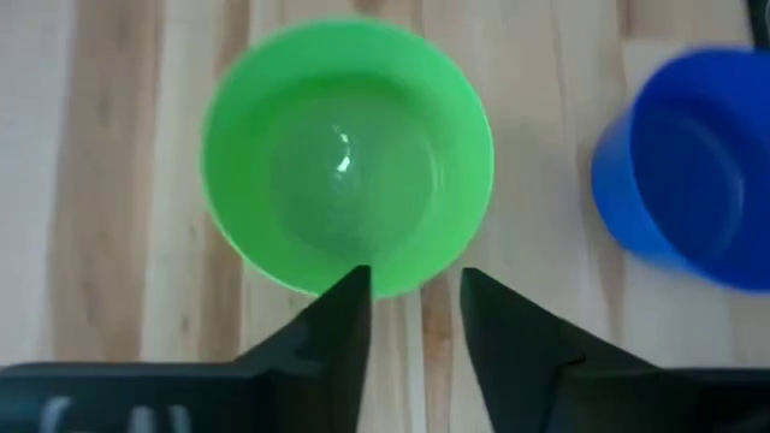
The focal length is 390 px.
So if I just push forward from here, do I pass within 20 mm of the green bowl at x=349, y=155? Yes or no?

No.

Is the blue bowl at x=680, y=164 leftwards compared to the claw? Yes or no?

No.

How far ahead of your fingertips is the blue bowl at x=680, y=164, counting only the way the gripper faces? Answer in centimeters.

The blue bowl at x=680, y=164 is 12.1 cm ahead.

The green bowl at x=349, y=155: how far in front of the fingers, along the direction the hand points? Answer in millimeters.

Around 97 mm forward.

